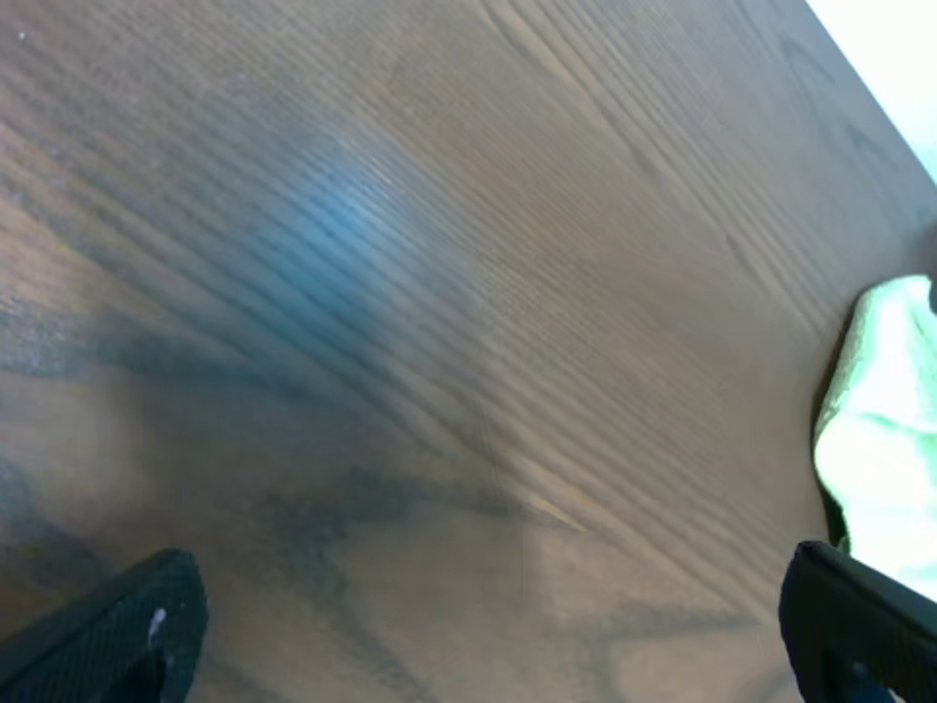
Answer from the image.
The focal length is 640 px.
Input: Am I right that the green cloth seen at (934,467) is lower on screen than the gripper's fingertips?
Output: No.
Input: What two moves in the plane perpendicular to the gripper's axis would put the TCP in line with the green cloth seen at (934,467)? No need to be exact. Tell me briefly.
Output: Move 28 cm to the right and 16 cm down.
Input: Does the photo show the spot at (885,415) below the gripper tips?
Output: No.
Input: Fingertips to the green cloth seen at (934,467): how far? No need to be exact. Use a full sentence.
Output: The green cloth seen at (934,467) lies roughly 41 cm from the fingertips.
